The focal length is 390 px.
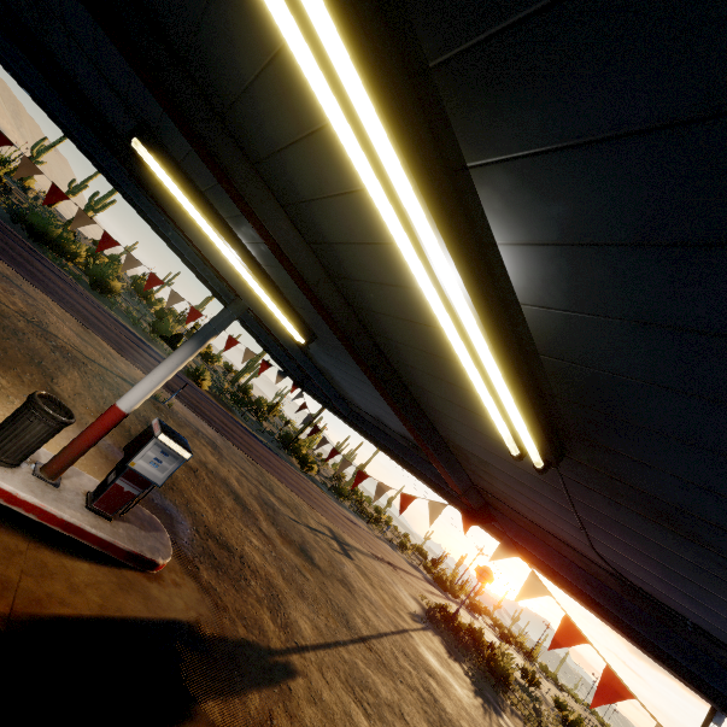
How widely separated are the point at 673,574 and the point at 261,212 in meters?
3.84

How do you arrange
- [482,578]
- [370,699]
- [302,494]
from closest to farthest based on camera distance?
[370,699], [302,494], [482,578]

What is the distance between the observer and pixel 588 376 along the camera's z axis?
178 centimetres

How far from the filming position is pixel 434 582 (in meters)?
51.5

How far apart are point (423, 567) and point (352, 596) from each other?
141 feet

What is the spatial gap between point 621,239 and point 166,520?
925 cm

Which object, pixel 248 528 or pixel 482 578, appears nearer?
pixel 248 528

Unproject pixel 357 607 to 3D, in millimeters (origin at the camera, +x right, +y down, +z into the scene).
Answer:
(-219, 8519, 13659)

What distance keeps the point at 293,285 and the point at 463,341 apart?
2.61 meters

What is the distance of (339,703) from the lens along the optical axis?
7638 mm

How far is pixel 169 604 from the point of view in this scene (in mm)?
5951

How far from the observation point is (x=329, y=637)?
9.93 meters

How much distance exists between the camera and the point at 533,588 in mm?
4354

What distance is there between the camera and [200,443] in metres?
14.2

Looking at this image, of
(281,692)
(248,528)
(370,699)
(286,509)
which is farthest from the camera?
(286,509)

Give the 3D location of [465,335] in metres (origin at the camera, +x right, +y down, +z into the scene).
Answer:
(0.54, -0.15, 2.05)

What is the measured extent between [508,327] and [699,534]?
156 cm

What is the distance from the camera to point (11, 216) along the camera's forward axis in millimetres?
20315

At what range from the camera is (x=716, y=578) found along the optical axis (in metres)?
2.32

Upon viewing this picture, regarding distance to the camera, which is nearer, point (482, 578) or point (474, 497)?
point (474, 497)

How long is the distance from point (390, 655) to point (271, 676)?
7.33 meters

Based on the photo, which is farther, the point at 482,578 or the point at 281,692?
the point at 482,578

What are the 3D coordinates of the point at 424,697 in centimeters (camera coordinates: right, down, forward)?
(182, 993, 1170)
